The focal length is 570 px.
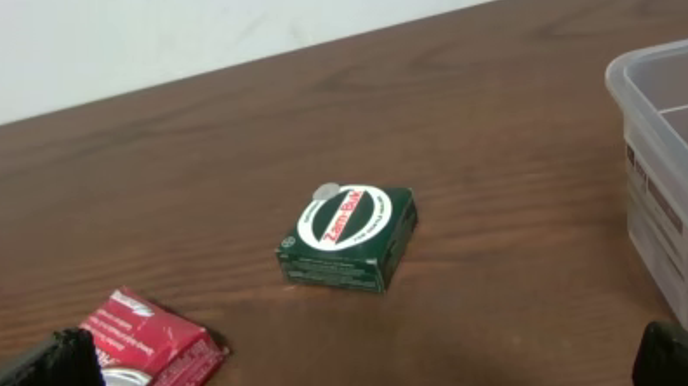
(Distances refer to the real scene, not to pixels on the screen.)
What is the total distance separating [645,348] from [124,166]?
1.574 feet

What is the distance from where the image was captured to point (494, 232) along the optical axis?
33.0 centimetres

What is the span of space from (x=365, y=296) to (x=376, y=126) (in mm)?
172

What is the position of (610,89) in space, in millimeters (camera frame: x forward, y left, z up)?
(244, -118, 46)

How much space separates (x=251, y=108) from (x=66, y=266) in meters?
0.209

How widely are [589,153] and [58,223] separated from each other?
1.319 feet

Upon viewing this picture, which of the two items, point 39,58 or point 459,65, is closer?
point 459,65

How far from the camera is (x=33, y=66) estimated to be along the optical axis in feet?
2.004

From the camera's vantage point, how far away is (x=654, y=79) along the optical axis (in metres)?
0.255

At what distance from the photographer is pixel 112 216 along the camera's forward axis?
1.450ft

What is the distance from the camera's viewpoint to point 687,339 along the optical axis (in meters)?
0.083

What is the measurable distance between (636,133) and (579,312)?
0.096 metres

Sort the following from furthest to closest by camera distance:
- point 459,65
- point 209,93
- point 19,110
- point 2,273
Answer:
point 19,110
point 209,93
point 459,65
point 2,273

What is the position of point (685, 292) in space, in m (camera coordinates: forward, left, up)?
(0.237, -0.144, -0.042)

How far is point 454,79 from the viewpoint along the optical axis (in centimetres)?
47.6

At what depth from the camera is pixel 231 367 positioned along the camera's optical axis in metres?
0.303

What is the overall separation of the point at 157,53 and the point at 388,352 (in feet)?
1.487

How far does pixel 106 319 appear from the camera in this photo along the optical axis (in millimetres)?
300

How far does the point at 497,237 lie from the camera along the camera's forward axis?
0.326 meters

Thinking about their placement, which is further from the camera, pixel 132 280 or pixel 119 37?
pixel 119 37

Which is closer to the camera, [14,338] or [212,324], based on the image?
[212,324]

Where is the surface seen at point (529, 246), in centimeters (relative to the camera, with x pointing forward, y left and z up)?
(31.5, -10.3, -2.9)

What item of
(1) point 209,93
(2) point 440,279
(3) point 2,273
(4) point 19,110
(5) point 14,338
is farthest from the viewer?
(4) point 19,110
